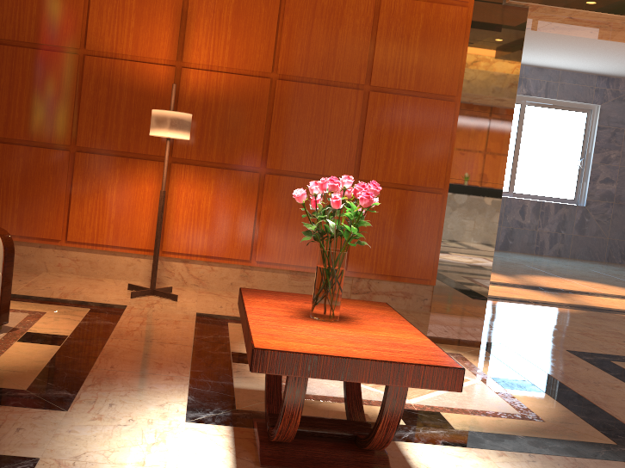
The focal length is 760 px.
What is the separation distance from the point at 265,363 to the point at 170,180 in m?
4.08

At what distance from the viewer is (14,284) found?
18.6 ft

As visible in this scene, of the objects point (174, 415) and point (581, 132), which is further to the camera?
point (581, 132)

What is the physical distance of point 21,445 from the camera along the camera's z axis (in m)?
2.78

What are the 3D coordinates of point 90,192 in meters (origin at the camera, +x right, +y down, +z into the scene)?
(-1.86, -0.35, 6.29)

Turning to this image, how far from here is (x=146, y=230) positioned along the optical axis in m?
6.39

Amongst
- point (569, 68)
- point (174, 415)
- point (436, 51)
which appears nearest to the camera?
point (174, 415)

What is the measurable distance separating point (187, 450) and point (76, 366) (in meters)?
1.14

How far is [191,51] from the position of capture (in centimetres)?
628

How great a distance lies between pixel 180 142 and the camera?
6349 mm

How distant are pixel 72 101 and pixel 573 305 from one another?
558 cm

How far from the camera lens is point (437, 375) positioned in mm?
2604

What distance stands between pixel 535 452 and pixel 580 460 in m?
0.19

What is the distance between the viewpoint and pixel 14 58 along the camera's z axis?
20.0 ft

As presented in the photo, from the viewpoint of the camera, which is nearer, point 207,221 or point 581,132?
point 207,221

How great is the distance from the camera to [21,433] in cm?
289

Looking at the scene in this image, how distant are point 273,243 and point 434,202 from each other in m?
1.44

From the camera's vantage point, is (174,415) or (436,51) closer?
(174,415)

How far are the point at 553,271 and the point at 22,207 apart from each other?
8338mm

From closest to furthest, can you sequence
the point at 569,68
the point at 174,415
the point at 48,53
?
the point at 174,415 → the point at 48,53 → the point at 569,68

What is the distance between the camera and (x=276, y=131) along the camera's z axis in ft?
21.1

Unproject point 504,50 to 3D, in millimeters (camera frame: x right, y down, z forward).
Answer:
(1653, -1585, 6669)

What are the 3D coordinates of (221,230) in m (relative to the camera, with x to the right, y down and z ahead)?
(-0.78, -0.03, 6.47)
